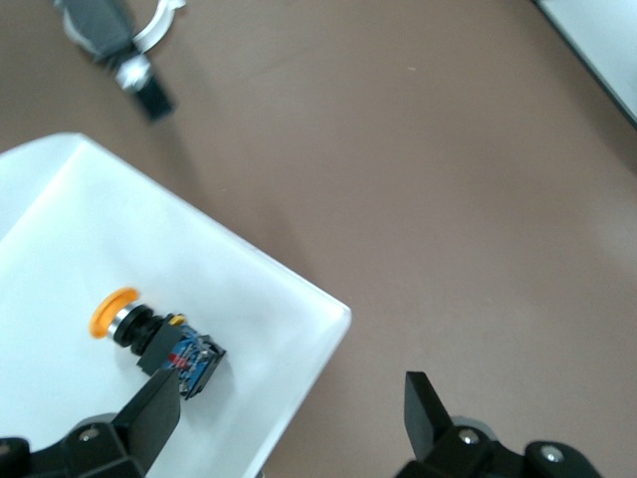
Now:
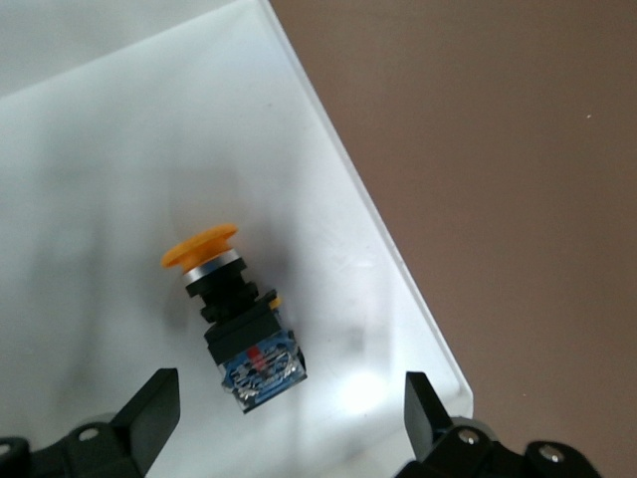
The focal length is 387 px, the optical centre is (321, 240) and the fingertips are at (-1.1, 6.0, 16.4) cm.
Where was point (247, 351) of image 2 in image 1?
[167, 358]
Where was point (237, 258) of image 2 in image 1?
[138, 305]
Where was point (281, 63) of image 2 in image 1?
[121, 172]
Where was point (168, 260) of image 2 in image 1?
[92, 330]
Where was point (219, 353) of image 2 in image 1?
[148, 369]
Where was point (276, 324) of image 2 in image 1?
[178, 331]
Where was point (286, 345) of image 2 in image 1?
[192, 341]
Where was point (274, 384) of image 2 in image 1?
[197, 371]
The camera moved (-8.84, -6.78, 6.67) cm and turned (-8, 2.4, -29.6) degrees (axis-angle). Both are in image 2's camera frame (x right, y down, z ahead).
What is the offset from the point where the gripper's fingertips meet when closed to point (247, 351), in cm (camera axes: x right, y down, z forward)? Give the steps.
In image 1: (167, 358)
Lens distortion: small
Corrected for the turn = (167, 358) rotated by (8, -2.4, 29.6) degrees = (126, 210)
Disparity in y = 210 − 351 = -141 px
Pixels from centre = 210 − 240 = -30 px
Depth = (focal length × move down − pixels from centre × move ahead) / disparity = (387 × (-6.78) − (-30) × 6.67) / (-141) = (-2623.86 − (-200.1)) / (-141) = -2423.76 / (-141) = 17.2 cm
Right of the camera = (x − centre x) × depth / focal length = (247 − 321) × 17.2 / 387 = -3.3 cm
Down from the camera = (y − centre y) × depth / focal length = (351 − 240) × 17.2 / 387 = 4.9 cm
From the fingertips = (right, down, depth) − fingertips = (-3.3, 4.9, 17.2) − (-1.1, 6.0, 16.4) = (-2.2, -1.1, 0.8) cm
Between the fingers? maybe
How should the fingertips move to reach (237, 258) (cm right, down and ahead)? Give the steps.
In image 1: (138, 305)
Lens distortion: small
Corrected for the turn = (138, 305) rotated by (8, -2.4, 29.6) degrees = (123, 148)
Disparity in x = 123 − 237 = -114 px
Pixels from centre = 123 − 321 = -198 px
Depth = (focal length × move right − pixels from centre × move ahead) / disparity = (387 × (-8.84) − (-198) × 6.67) / (-114) = (-3421.08 − (-1320.66)) / (-114) = -2100.42 / (-114) = 18.4 cm
Right of the camera = (x − centre x) × depth / focal length = (237 − 321) × 18.4 / 387 = -4.0 cm
Down from the camera = (y − centre y) × depth / focal length = (258 − 240) × 18.4 / 387 = 0.9 cm
From the fingertips = (right, down, depth) − fingertips = (-4.0, 0.9, 18.4) − (-1.1, 6.0, 16.4) = (-2.9, -5.1, 2.0) cm
Between the fingers? no
